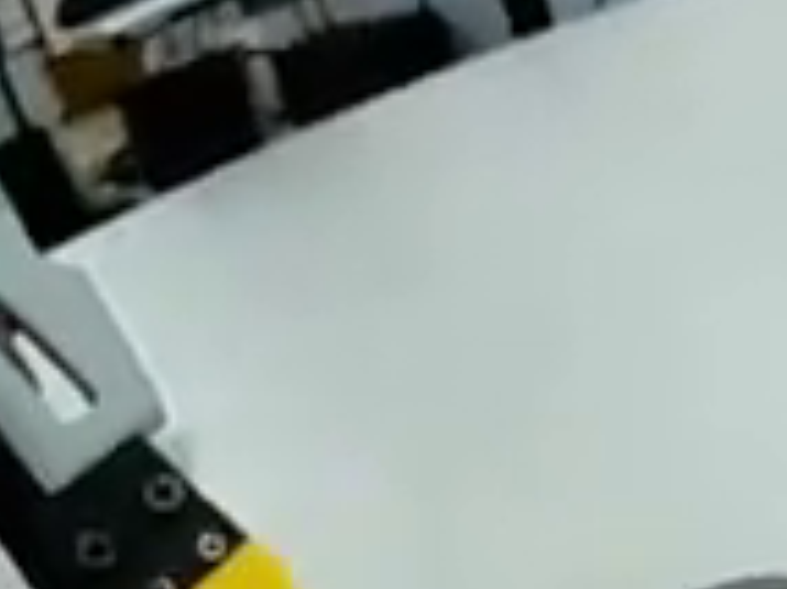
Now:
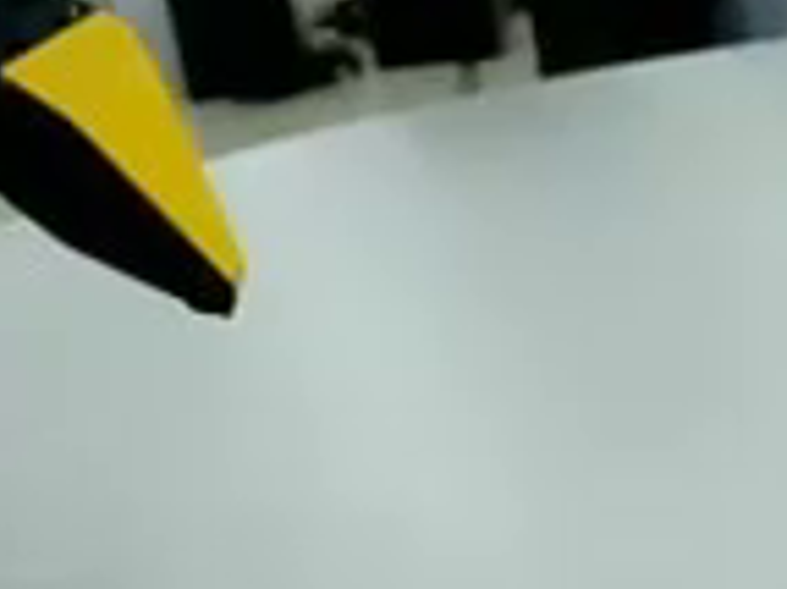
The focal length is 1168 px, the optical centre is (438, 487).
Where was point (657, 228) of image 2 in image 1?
[390, 209]
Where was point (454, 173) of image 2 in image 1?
[223, 220]
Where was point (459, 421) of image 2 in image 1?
[252, 367]
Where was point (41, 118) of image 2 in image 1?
moved
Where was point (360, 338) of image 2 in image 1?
[168, 343]
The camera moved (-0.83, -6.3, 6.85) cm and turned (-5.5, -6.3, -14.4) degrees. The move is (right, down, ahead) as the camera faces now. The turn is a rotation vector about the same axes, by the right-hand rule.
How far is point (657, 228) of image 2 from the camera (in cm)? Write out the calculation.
Match in image 1: (390, 209)
Lens distortion: too large to triangulate
Depth by eye ~ 37.0 cm
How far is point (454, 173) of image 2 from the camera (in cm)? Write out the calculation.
Match in image 1: (223, 220)
Lens distortion: too large to triangulate
Depth by eye ~ 44.3 cm
